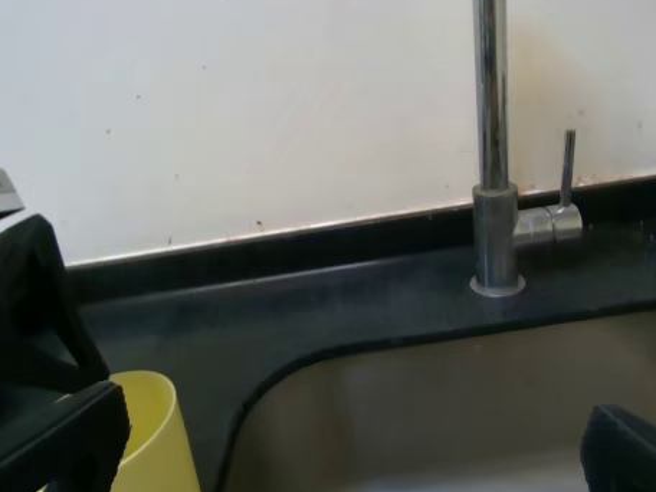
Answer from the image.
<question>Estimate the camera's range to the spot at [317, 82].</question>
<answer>about 44.9cm</answer>
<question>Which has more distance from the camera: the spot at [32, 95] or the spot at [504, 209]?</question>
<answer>the spot at [32, 95]</answer>
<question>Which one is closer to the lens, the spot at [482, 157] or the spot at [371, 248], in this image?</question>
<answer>the spot at [482, 157]</answer>
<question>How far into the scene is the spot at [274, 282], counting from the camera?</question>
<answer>about 50.9cm</answer>
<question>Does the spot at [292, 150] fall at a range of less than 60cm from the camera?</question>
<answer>yes</answer>
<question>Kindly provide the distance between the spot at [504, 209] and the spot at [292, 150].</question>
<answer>about 21.4cm</answer>
